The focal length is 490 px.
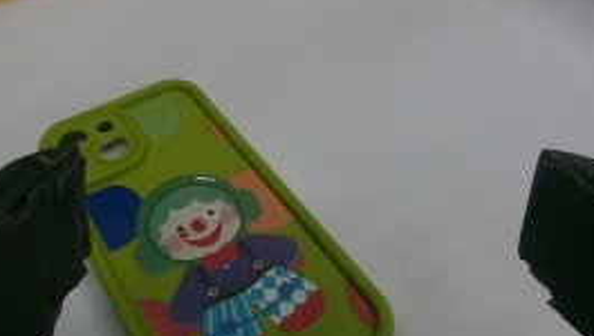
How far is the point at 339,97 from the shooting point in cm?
24.0

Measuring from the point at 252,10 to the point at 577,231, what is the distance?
237mm

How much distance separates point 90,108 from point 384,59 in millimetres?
152

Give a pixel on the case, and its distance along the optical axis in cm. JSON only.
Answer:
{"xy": [218, 263], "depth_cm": 16.8}

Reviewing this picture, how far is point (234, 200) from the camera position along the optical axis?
7.28 inches

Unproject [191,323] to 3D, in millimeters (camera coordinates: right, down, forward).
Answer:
(-34, 49, 154)

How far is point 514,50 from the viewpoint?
0.893 ft

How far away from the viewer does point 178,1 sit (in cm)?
28.7

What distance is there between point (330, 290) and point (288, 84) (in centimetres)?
11.6

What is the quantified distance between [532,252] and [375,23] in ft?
0.699

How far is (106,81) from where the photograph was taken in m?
0.237

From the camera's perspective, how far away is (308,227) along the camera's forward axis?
17.8 centimetres

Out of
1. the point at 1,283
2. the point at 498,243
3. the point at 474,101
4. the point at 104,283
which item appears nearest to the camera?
the point at 1,283

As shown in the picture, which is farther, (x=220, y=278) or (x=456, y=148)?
(x=456, y=148)

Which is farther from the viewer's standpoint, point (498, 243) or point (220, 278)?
point (498, 243)

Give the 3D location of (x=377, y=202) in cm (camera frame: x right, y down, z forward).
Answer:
(3.2, 1.4, 20.1)

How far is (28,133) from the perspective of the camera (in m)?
0.213

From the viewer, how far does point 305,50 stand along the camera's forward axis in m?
0.263
